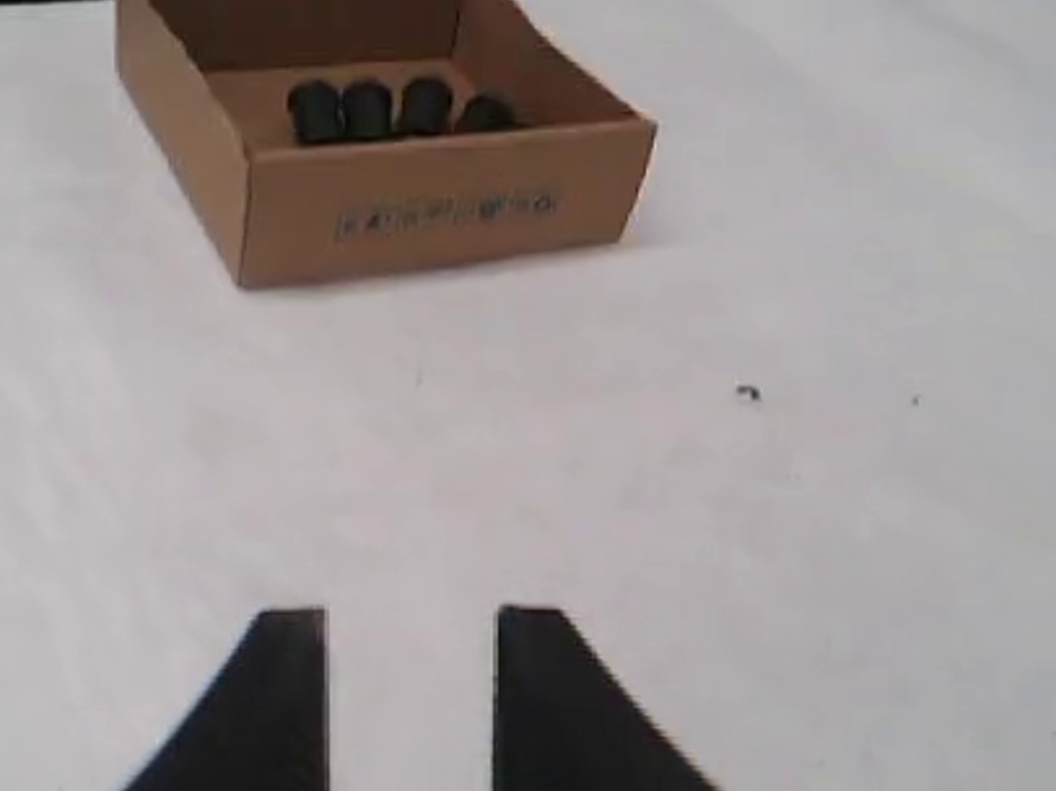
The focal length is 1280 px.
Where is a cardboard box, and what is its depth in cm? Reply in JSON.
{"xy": [434, 219], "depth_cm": 41.1}
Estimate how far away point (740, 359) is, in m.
0.428
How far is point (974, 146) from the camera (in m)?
0.574
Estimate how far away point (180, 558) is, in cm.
32.4
